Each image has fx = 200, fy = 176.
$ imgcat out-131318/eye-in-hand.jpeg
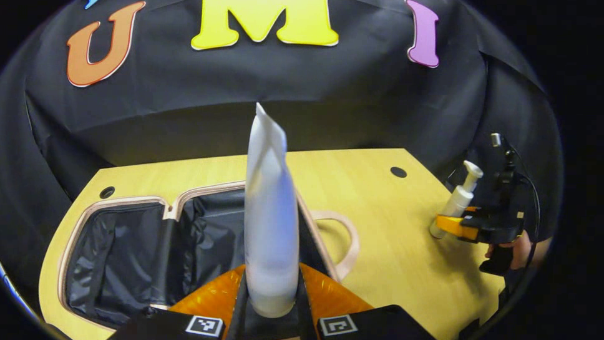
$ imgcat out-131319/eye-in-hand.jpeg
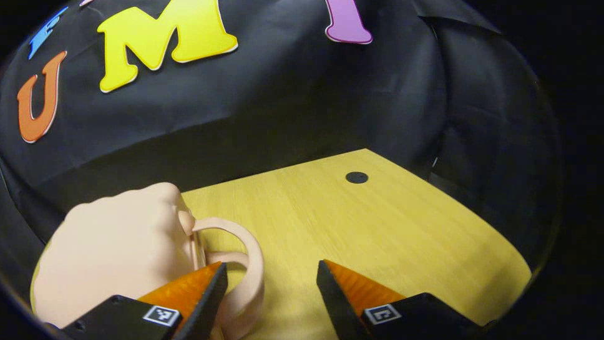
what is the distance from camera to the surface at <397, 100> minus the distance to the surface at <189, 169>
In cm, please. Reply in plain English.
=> Along the optical axis, the surface at <397, 100> lies beyond the surface at <189, 169> by 9.7 cm.
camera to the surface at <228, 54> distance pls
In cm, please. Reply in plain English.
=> From the lens, the surface at <228, 54> is about 32.4 cm away.
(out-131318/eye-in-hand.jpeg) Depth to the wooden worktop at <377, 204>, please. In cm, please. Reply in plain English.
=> Looking through the camera, the wooden worktop at <377, 204> is about 42.1 cm away.
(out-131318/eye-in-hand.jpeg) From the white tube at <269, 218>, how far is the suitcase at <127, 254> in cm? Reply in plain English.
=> The suitcase at <127, 254> lies at a distance from the white tube at <269, 218> of about 29.5 cm.
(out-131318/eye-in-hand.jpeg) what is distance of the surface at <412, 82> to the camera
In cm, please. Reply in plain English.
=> The scene depth at the surface at <412, 82> is 47.2 cm.
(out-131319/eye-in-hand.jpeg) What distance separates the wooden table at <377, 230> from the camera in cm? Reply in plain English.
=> The distance between the lens and the wooden table at <377, 230> is 28.8 cm.
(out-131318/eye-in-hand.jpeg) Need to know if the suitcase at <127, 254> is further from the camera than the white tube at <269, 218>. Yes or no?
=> Yes.
